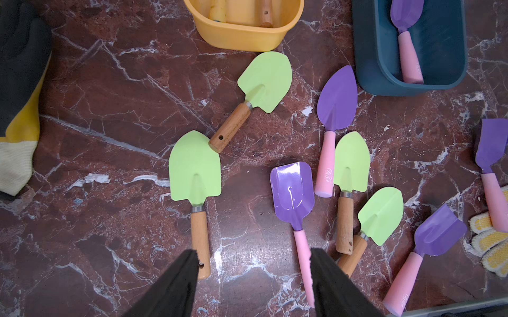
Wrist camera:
If this photo were flipped horizontally, which side of the purple-bladed shovel at 290,177 would the light-green pointed-blade shovel at 194,162 appear on, left or right?
[A] left
[B] right
[B]

If a finger tracing straight across the picture must touch the purple-bladed shovel at 290,177 before the light-green pointed-blade shovel at 194,162, does it start from the left or right?
[A] left
[B] right
[B]

